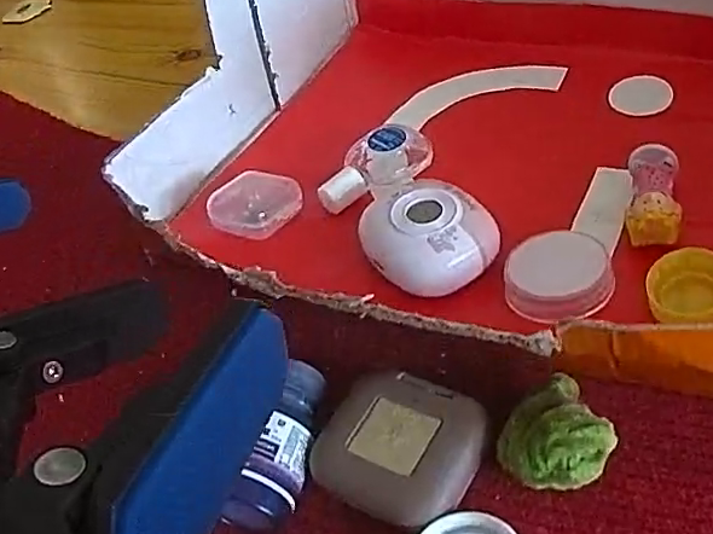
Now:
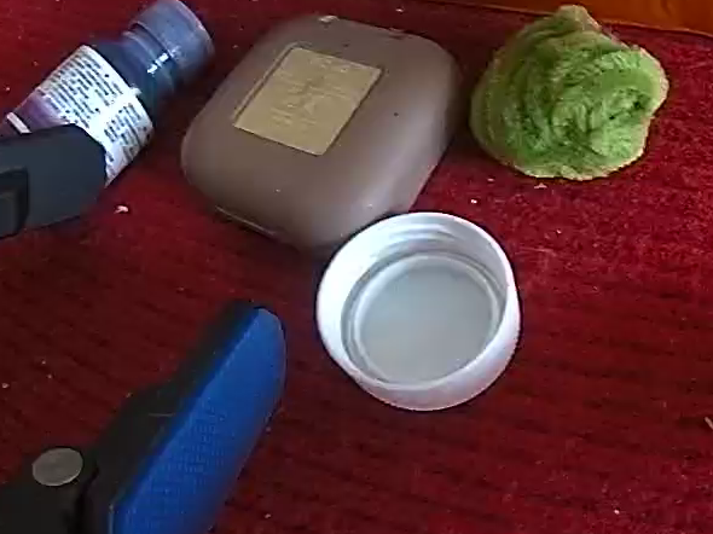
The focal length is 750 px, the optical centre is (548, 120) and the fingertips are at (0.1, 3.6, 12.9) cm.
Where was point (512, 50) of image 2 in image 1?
[522, 414]
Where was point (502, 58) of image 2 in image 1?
[516, 419]
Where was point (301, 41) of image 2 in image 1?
[385, 394]
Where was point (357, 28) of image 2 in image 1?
[421, 385]
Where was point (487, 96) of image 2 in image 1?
[507, 444]
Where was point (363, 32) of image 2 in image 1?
[425, 389]
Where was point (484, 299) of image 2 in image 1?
out of view
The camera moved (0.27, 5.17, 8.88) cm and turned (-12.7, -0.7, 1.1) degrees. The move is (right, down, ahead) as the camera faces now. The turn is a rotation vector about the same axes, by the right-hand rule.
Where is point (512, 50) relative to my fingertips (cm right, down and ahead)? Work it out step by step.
Match in image 1: (522, 414)
Lens distortion: too large to triangulate
Depth by eye ≈ 13.7 cm
Right of the camera = (x - centre x) * depth / focal length = (512 - 548) * 13.7 / 750 = -0.7 cm
Down from the camera = (y - centre y) * depth / focal length = (50 - 120) * 13.7 / 750 = -1.3 cm
Offset = (right, down, depth) - fingertips = (-0.7, -1.3, 13.7) - (0.1, 3.6, 12.9) = (-0.8, -4.9, 0.8) cm
Between the fingers? no
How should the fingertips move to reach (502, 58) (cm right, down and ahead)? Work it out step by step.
Match in image 1: (516, 419)
Lens distortion: too large to triangulate
Depth by eye ≈ 13.7 cm
Right of the camera = (x - centre x) * depth / focal length = (502 - 548) * 13.7 / 750 = -0.8 cm
Down from the camera = (y - centre y) * depth / focal length = (58 - 120) * 13.7 / 750 = -1.1 cm
Offset = (right, down, depth) - fingertips = (-0.8, -1.1, 13.7) - (0.1, 3.6, 12.9) = (-0.9, -4.7, 0.8) cm
Between the fingers? no
